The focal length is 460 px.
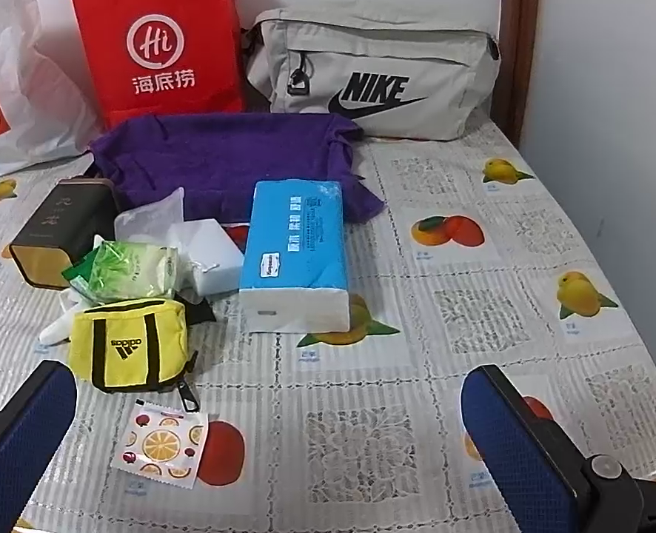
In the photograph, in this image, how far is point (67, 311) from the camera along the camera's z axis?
1.213 feet

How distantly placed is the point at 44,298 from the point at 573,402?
514mm

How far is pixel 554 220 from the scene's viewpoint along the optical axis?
1.679 ft

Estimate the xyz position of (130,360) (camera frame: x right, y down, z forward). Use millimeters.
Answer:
(-158, 79, 341)

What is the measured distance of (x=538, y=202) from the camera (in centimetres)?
54.1

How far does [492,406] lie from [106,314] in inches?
13.45

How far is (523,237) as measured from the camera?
1.599 feet

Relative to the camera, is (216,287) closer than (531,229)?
Yes

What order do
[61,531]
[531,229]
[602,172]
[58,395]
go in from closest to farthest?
[58,395] < [61,531] < [531,229] < [602,172]

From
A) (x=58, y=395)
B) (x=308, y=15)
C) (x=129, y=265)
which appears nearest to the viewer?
(x=58, y=395)

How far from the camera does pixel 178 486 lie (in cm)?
28.4

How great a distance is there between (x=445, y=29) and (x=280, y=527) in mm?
624

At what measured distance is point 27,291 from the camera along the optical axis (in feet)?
1.366

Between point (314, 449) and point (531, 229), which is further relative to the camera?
point (531, 229)

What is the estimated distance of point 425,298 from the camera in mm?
422

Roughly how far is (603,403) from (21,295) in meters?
0.578

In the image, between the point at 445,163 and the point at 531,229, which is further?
the point at 445,163

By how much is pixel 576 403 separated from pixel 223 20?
0.623 meters

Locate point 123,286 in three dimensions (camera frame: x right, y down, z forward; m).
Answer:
(-0.172, 0.018, 0.359)

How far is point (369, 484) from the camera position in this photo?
0.958ft

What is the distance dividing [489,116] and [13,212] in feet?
2.602

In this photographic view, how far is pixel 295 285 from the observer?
358 mm

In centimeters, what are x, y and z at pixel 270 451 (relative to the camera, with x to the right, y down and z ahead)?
(-3.8, 13.4, 31.1)
